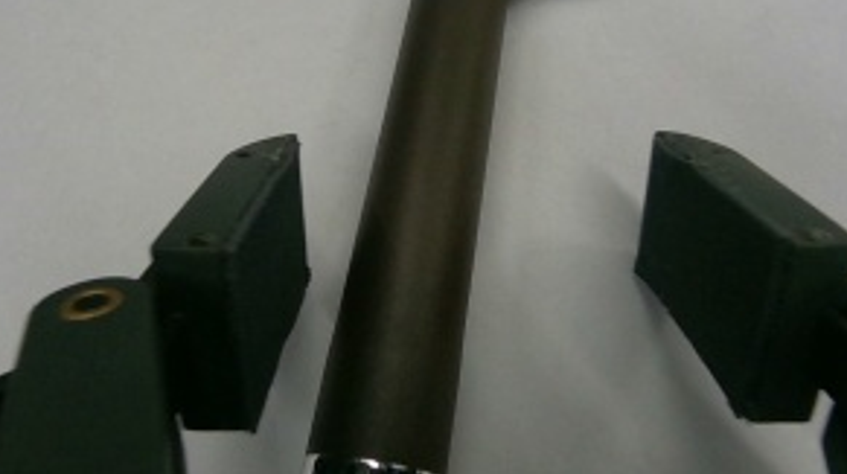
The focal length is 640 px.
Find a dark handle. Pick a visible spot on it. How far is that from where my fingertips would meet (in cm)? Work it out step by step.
Where the fingertips would meet: pixel (479, 231), depth ≈ 11.2 cm
Dark handle: pixel (385, 408), depth ≈ 7.9 cm
Ahead = object depth - fingertip depth = 7.9 - 11.2 = -3.3 cm
Right of the fingertips ≈ -1.4 cm
Down from the fingertips ≈ 2.0 cm
Distance = sqrt(ahead^2 + right^2 + down^2) = sqrt((-3.3)^2 + (-1.4)^2 + 2.0^2) = 4.1 cm
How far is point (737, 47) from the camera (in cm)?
12.2
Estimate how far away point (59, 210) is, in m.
0.123
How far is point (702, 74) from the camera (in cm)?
12.1
